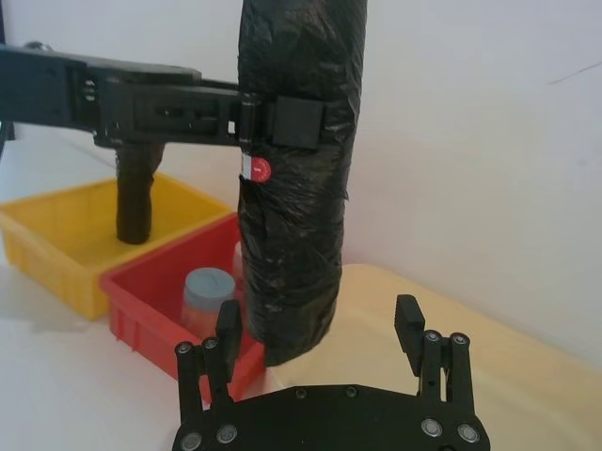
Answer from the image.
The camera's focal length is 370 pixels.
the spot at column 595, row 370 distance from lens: 37.2 centimetres
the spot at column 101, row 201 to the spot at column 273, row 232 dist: 41.5 centimetres
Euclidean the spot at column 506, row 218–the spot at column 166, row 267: 37.4 centimetres
